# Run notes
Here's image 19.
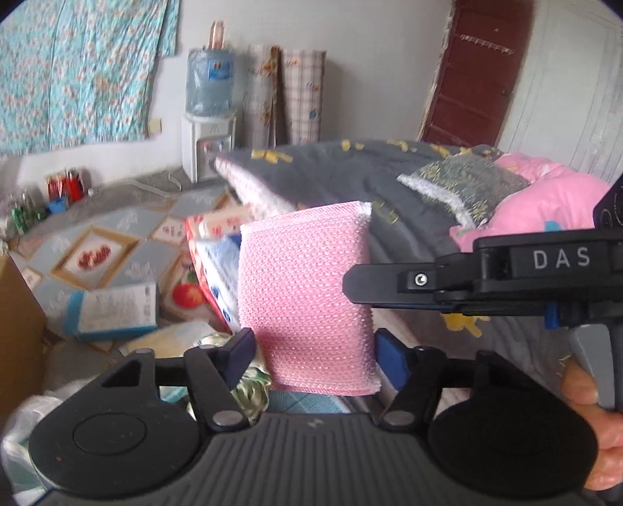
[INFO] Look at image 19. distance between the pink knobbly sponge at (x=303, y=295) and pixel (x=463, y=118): 258.2 cm
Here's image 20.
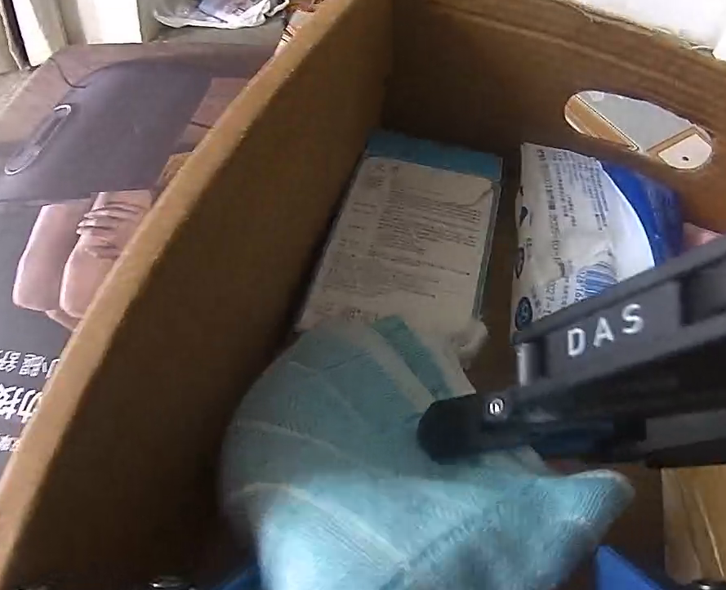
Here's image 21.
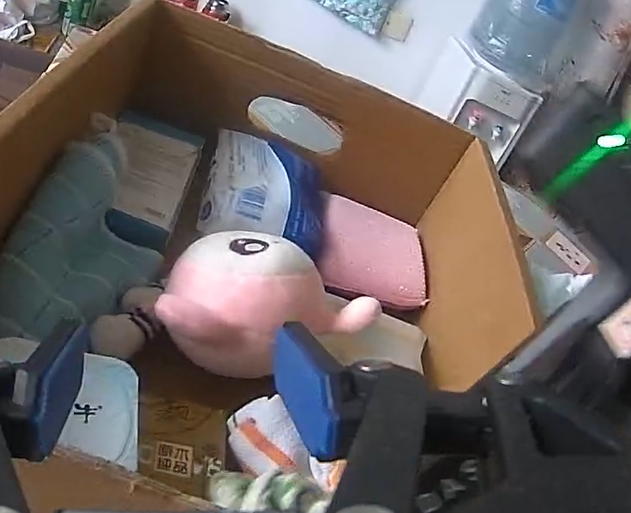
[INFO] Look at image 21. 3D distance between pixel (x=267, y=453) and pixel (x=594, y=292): 17.1 cm
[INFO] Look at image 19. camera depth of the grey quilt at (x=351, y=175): 53.0 cm
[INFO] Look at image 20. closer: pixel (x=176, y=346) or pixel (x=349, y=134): Pixel (x=176, y=346)
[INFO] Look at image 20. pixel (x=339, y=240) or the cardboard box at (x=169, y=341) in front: The cardboard box at (x=169, y=341)
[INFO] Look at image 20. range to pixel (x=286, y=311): 24.0 cm
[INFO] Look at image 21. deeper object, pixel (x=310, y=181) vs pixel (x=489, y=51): Pixel (x=489, y=51)
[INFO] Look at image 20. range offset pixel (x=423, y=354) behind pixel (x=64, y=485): 10.0 cm
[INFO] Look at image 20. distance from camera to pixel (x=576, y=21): 25.5 cm
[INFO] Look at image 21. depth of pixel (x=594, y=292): 17.9 cm
